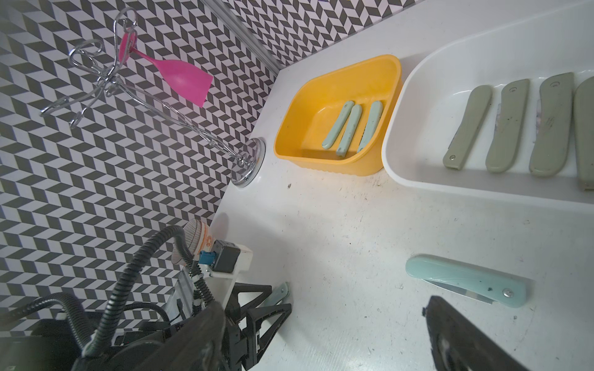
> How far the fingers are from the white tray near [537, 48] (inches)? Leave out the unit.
12.8
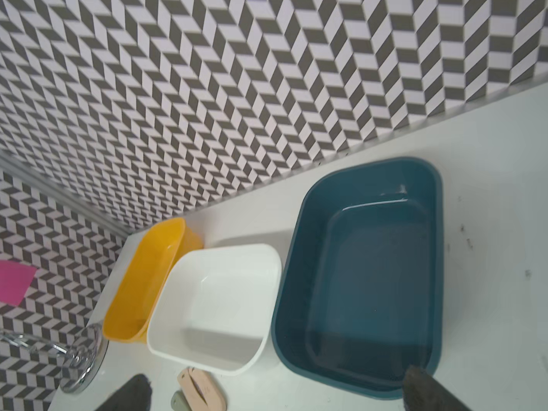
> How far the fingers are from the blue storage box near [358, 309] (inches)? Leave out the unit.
9.5
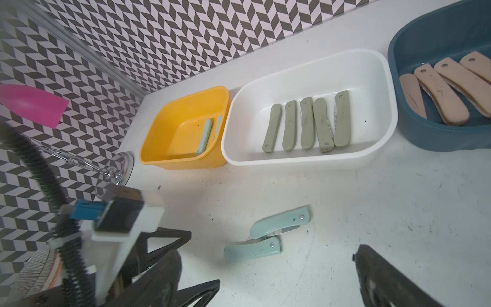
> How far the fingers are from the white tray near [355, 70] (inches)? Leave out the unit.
11.5
